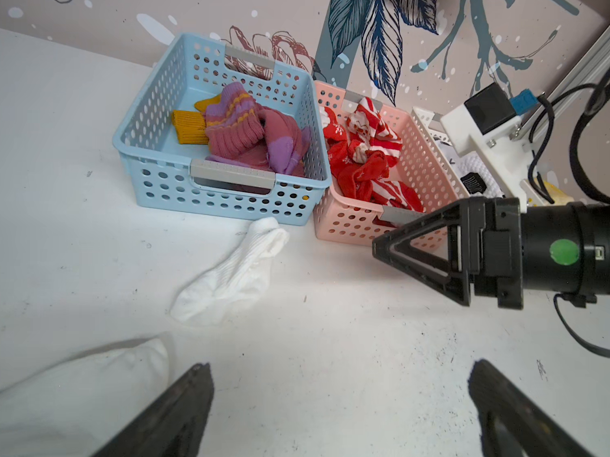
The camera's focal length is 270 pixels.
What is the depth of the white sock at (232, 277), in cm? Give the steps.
Actual size: about 5.4 cm
Endpoints: (219, 264), (256, 301)
Size in the image = sqrt((256 - 219)^2 + (301 - 264)^2) = 52 px
Distance = focal length * actual size / size in the image = 270 * 5.4 / 52 = 28.0 cm
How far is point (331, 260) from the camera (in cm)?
35.4
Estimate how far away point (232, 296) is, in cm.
26.0
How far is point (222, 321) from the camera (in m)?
0.25
